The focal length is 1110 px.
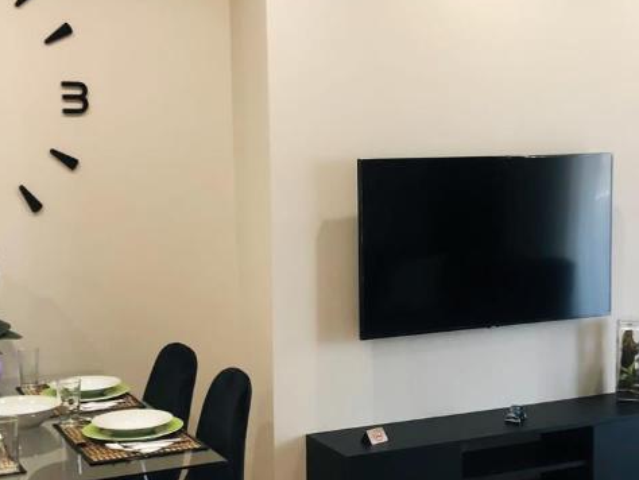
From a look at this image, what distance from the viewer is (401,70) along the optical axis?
4105 mm

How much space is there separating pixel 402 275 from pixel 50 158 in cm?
133

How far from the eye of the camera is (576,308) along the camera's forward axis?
4.38 meters

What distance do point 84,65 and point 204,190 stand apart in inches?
24.8

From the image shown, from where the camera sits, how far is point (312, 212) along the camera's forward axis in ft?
13.1

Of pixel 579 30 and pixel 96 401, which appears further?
pixel 579 30

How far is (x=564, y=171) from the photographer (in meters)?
4.29

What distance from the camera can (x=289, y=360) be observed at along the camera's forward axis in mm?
3988

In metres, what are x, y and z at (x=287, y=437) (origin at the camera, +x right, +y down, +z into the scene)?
(-0.11, 0.72, 4.02)

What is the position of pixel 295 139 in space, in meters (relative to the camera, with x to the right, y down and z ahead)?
(-0.08, -0.36, 3.95)

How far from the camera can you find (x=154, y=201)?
414 centimetres

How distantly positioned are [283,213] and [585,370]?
1517 mm

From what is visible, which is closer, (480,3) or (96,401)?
(96,401)

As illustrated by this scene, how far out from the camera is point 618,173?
453 cm

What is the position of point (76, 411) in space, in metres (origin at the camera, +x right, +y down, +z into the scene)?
(-0.73, 0.52, 3.33)

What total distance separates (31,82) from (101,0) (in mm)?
391

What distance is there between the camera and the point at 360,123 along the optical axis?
4047mm

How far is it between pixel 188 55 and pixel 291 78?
1.54ft

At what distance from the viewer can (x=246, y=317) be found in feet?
13.8

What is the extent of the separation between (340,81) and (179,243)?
856 mm
